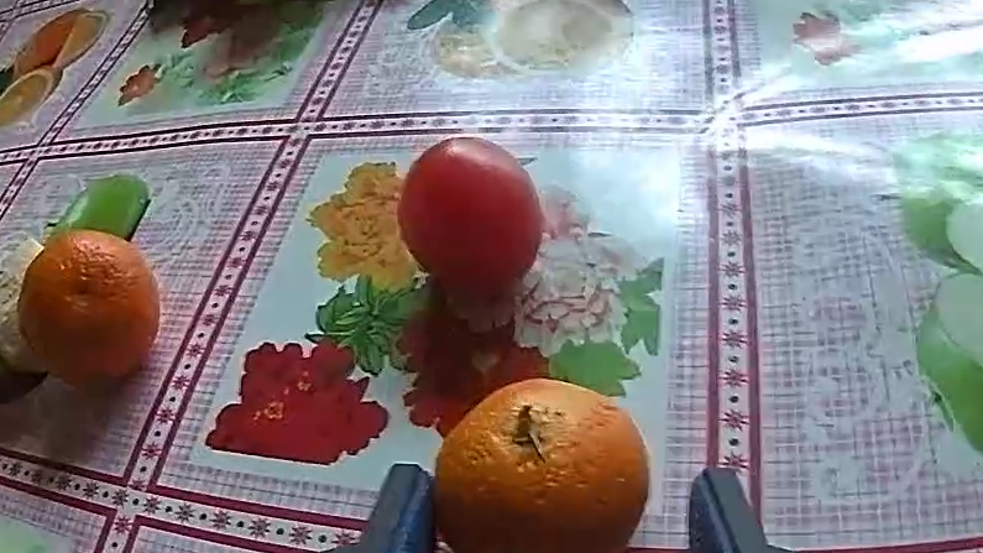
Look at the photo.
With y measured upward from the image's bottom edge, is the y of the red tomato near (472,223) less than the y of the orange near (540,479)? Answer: no
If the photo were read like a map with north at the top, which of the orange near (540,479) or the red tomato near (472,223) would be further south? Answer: the orange
